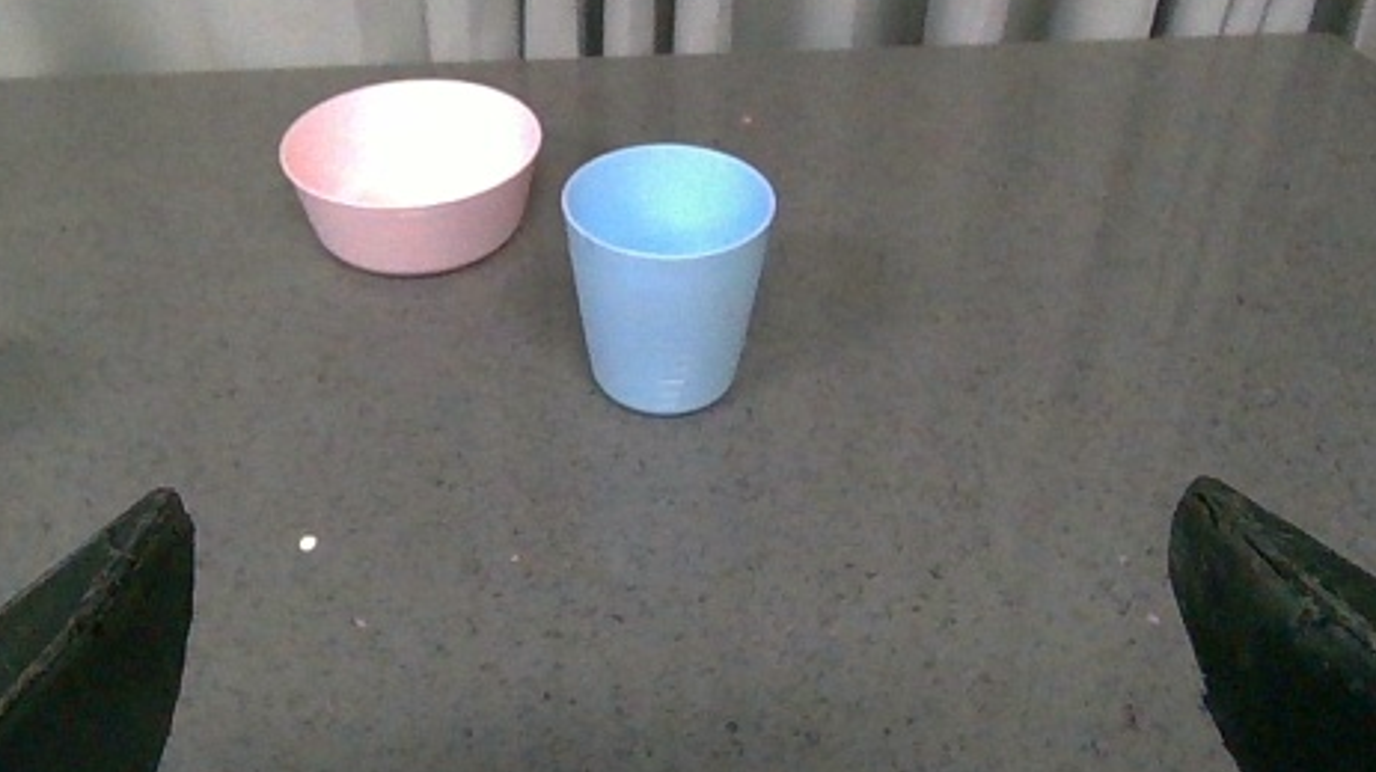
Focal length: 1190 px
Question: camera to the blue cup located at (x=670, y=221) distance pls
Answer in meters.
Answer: Approximately 0.466 m.

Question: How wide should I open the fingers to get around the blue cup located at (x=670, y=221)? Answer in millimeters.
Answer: It's about 63 mm across.

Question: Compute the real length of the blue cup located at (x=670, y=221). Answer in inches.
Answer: It comes to about 4.0 in.

